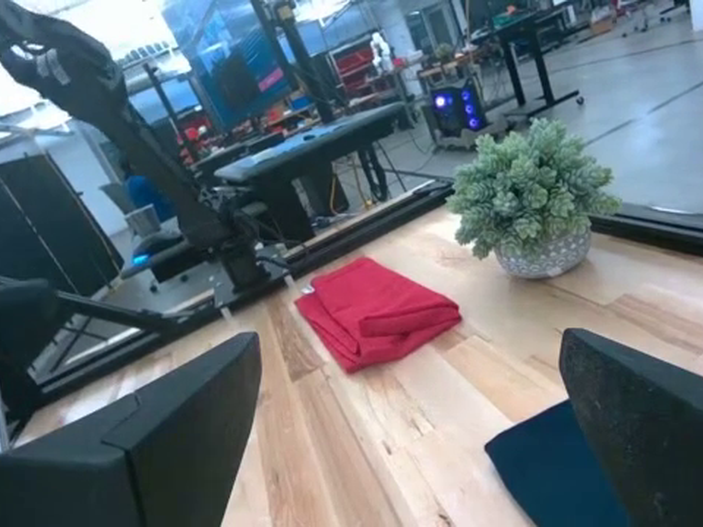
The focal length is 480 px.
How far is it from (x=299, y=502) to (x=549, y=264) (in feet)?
0.982

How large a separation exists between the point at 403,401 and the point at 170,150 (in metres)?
0.463

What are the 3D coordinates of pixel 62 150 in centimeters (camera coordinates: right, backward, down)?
(-253.0, -420.8, -99.4)

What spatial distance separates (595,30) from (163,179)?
5924mm

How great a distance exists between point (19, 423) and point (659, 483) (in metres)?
0.813

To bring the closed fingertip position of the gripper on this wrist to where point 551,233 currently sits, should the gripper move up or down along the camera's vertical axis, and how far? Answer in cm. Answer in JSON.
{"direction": "up", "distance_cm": 4.6}

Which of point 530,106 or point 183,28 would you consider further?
point 530,106

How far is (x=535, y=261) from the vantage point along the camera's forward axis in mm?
439

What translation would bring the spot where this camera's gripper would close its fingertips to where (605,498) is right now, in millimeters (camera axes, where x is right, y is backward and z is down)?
(118, -131, 103)

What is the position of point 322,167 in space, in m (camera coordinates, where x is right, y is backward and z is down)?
(-0.073, -1.230, -0.247)

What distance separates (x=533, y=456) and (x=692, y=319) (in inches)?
6.64

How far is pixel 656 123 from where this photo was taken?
10.381 feet

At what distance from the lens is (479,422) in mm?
334

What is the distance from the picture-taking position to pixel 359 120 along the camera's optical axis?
1219 mm

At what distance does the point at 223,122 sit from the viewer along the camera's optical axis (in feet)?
4.797

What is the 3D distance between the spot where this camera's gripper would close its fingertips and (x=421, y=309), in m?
0.363

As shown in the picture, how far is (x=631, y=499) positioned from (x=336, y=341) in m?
0.433

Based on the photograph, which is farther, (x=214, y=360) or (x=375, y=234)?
(x=375, y=234)

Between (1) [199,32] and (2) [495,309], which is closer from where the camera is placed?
(2) [495,309]

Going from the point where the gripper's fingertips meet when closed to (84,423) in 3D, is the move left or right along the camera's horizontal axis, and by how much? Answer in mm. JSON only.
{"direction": "left", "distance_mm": 51}

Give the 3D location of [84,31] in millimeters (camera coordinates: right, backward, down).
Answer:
(-289, -519, -251)

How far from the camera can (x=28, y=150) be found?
4.168m

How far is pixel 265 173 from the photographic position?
1.156 metres

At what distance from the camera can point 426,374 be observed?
408mm

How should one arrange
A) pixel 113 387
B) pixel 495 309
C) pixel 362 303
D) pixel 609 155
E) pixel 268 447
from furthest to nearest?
pixel 609 155 > pixel 113 387 > pixel 362 303 > pixel 495 309 > pixel 268 447

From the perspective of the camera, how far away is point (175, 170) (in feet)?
2.064

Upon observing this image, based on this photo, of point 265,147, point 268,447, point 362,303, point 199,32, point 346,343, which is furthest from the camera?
point 265,147
